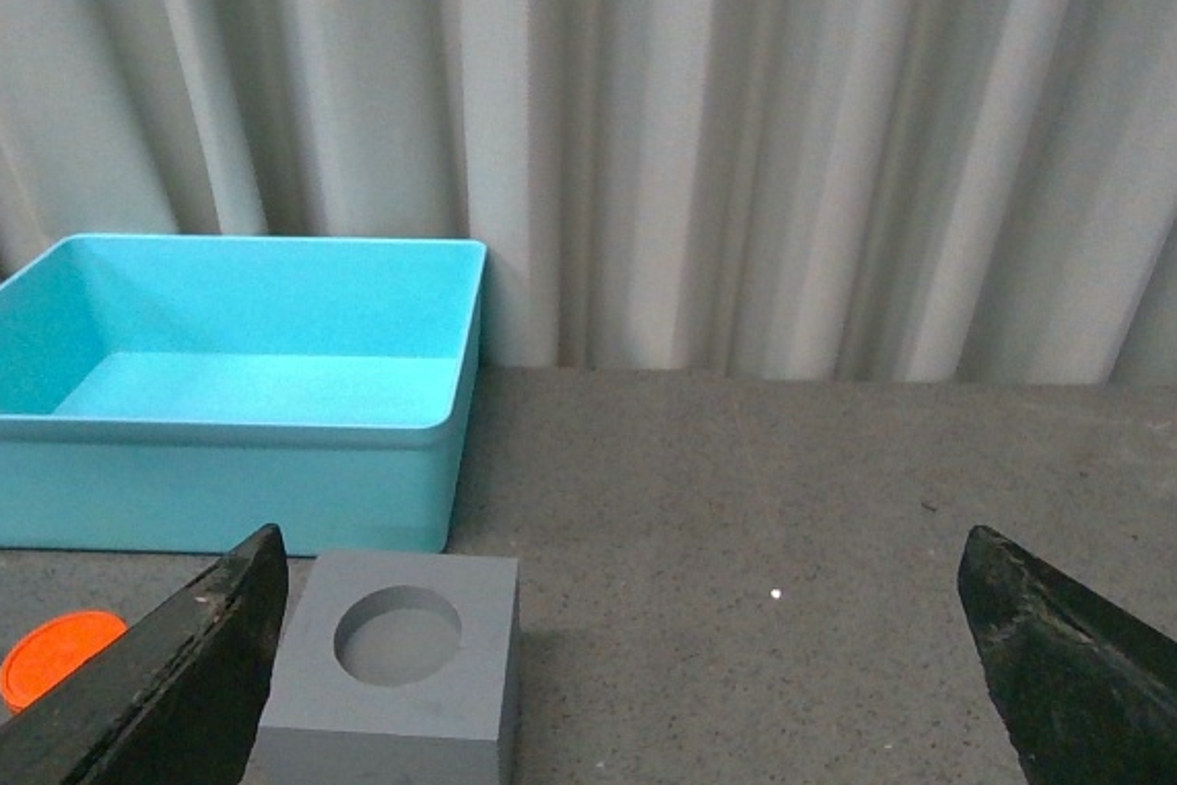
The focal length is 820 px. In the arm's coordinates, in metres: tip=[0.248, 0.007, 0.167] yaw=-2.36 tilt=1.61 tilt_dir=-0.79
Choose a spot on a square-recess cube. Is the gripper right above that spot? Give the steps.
Square-recess cube: pixel (388, 718)
Spot straight below the gripper: below the image
Offset right in the image ≈ -0.066 m
Offset up in the image ≈ 0.117 m
Image right, in the arm's axes = (cos(yaw), sin(yaw)) = (cos(-2.36), sin(-2.36)) = (-0.710, -0.704)
Image up, in the arm's axes = (-sin(yaw), cos(yaw)) = (0.704, -0.710)
Move = offset right * image right + offset up * image up = -0.066 * (-0.710, -0.704) + 0.117 * (0.704, -0.710) = (0.129, -0.037) m
Goal = tip + move = (0.248, 0.007) + (0.129, -0.037) = (0.377, -0.030) m
Length of the move = sqrt(0.129^2 + (-0.037)^2) = 0.134 m
Lined up (within 0.02 m)? 0.134 >= 0.02, so no
